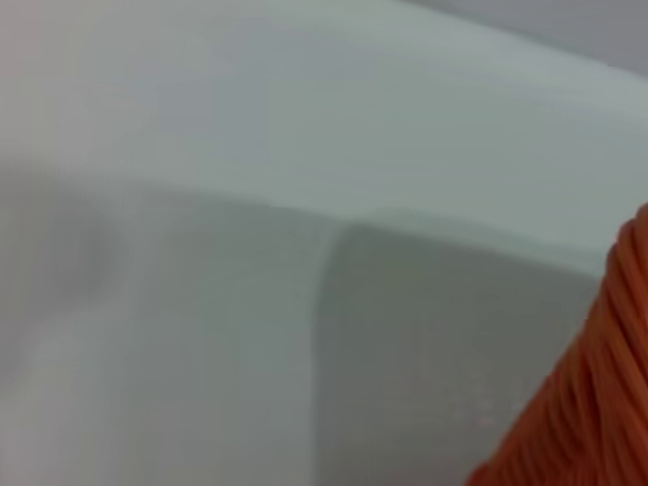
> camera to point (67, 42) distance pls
0.27 metres
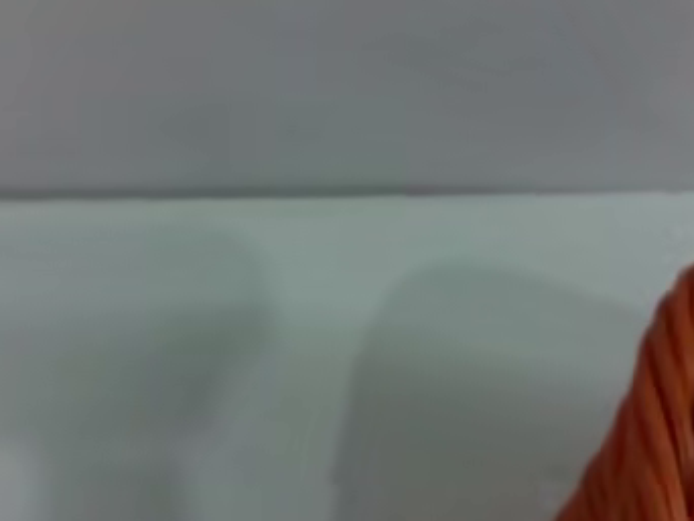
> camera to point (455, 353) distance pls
0.34 metres
